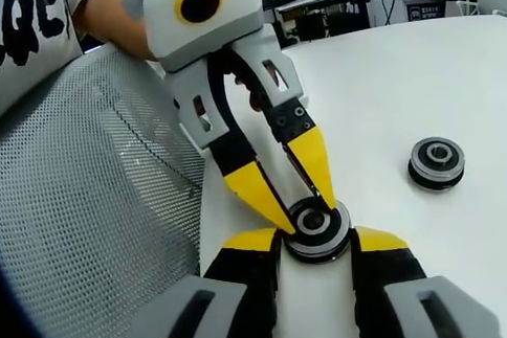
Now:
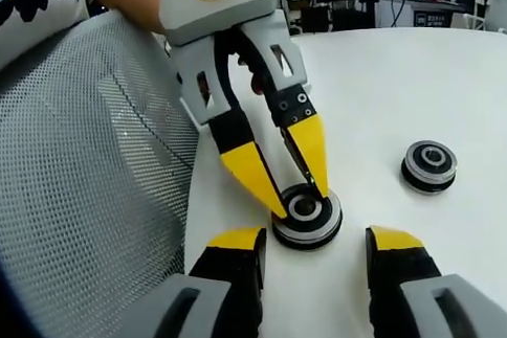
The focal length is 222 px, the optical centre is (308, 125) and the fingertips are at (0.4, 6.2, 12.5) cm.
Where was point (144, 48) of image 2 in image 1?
[141, 77]
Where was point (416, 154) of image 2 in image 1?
[421, 153]
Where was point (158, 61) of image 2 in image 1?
[158, 88]
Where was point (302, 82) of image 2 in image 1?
[298, 95]
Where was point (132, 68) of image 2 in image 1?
[132, 99]
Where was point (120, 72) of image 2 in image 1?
[122, 104]
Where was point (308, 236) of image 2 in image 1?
[319, 250]
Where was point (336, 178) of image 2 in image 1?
[342, 187]
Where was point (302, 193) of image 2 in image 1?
[309, 206]
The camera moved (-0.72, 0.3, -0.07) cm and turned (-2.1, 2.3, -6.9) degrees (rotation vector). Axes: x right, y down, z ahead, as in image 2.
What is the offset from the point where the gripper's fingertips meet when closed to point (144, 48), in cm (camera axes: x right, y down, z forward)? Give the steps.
In image 1: (141, 77)
Lens distortion: too large to triangulate
Estimated depth ~ 20.3 cm
Right of the camera ~ -20.0 cm
Down from the camera ~ -9.4 cm
From the fingertips = (right, down, depth) - fingertips = (-20.0, -9.4, 20.3) - (0.4, 6.2, 12.5) = (-20.4, -15.6, 7.8) cm
Between the fingers? no
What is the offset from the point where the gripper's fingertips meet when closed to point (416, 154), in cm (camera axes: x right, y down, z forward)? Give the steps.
In image 1: (421, 153)
Lens distortion: large, but it has little effect on this depth
With the camera's turn undone = (421, 153) rotated by (2.1, -2.3, 6.9) degrees = (406, 157)
Shift in x = 406 - 416 = -10 px
Pixels from centre = 406 - 308 = 98 px
Depth = (focal length * move right - pixels from centre * move ahead) / shift = (222 * (-0.72) - 98 * (-0.07)) / (-10) = (-159.84 - (-6.86)) / (-10) = -152.98 / (-10) = 15.3 cm
Right of the camera ~ 8.2 cm
Down from the camera ~ 2.2 cm
From the fingertips = (right, down, depth) - fingertips = (8.2, 2.2, 15.3) - (0.4, 6.2, 12.5) = (7.8, -4.0, 2.8) cm
Between the fingers? no
